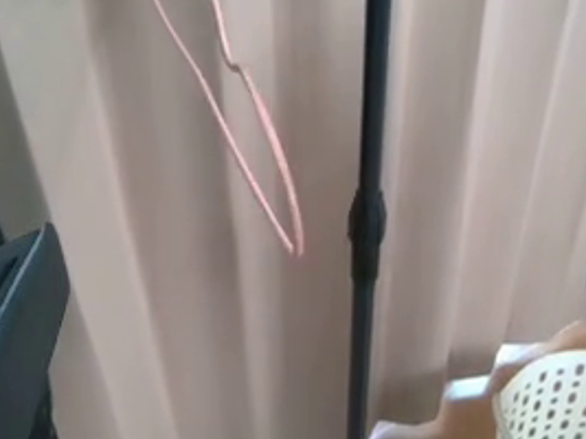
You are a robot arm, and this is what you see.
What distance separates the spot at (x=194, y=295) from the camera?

~0.96 m.

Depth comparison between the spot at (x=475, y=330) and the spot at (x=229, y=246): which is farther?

The spot at (x=475, y=330).

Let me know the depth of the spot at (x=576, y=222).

~1.42 m.

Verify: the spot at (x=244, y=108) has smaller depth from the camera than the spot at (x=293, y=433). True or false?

True.

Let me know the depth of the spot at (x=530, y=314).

~1.52 m.

